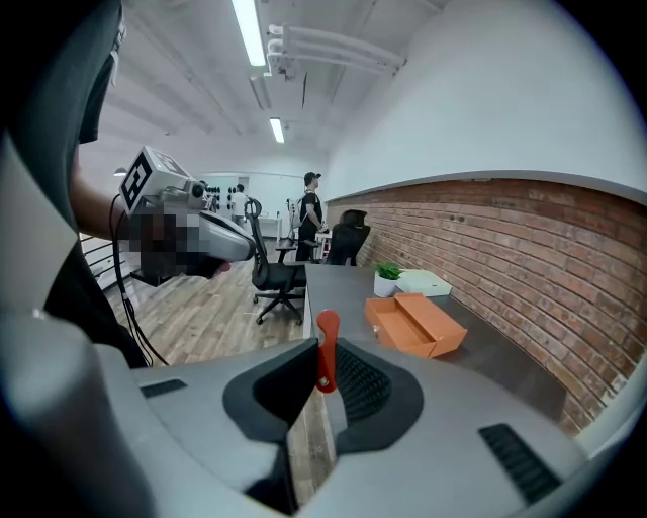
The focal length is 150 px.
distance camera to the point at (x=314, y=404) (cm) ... 75
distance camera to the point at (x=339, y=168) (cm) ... 302
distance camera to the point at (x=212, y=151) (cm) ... 347
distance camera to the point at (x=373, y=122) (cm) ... 148
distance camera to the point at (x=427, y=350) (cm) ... 34
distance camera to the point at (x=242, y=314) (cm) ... 148
